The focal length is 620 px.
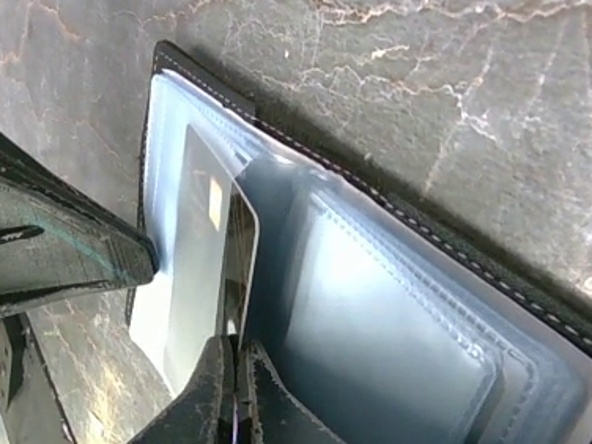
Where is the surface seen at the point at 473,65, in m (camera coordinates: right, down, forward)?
(0.029, -0.026, 0.108)

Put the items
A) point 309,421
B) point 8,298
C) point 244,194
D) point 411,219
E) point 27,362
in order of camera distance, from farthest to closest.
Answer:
point 27,362 > point 8,298 > point 244,194 > point 411,219 > point 309,421

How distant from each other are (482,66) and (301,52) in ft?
0.159

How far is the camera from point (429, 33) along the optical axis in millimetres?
115

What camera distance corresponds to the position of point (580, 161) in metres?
0.094

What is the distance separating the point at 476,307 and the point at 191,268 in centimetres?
9.2

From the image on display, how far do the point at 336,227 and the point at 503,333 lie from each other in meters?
0.040

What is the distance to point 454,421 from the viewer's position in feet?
0.326

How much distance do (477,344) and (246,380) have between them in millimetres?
42

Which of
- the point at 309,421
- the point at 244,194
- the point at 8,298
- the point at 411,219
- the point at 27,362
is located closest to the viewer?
the point at 309,421

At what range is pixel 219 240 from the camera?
0.151 metres

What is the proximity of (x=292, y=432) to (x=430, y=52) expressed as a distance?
2.77 inches

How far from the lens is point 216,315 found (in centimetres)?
15.6

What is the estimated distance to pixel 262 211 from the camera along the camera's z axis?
0.137m

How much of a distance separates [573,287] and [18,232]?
0.492 ft

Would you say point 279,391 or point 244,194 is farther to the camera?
point 244,194

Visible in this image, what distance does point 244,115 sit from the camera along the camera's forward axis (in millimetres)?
147

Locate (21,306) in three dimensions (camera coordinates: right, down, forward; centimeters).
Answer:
(-8.6, 2.6, 18.6)

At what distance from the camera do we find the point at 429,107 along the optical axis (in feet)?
0.378

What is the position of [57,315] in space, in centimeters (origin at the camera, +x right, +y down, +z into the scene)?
(-12.4, 4.9, 30.9)

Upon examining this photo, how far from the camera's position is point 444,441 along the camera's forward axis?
0.101 metres

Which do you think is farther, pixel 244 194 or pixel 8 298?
pixel 8 298

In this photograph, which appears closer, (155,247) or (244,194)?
(244,194)
